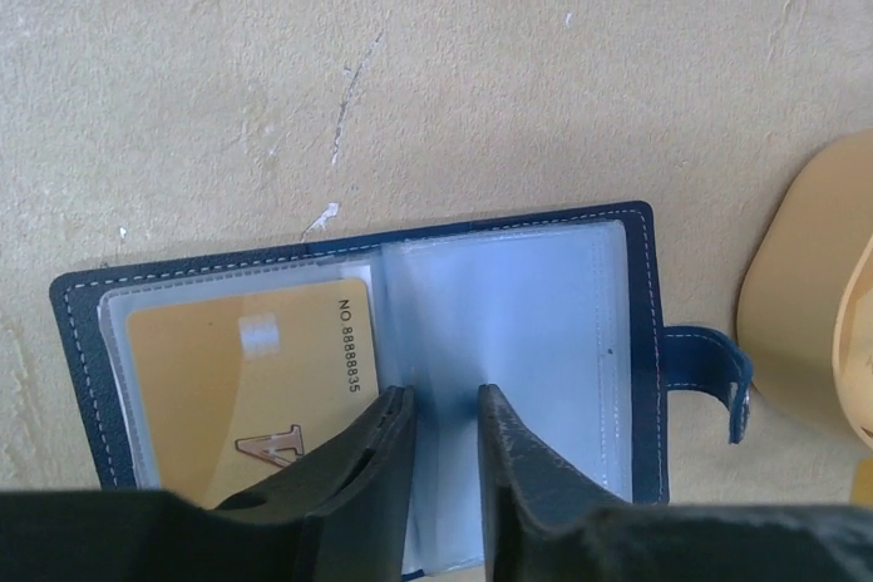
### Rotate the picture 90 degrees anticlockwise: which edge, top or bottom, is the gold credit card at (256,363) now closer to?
bottom

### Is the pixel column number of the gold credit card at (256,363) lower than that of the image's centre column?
yes

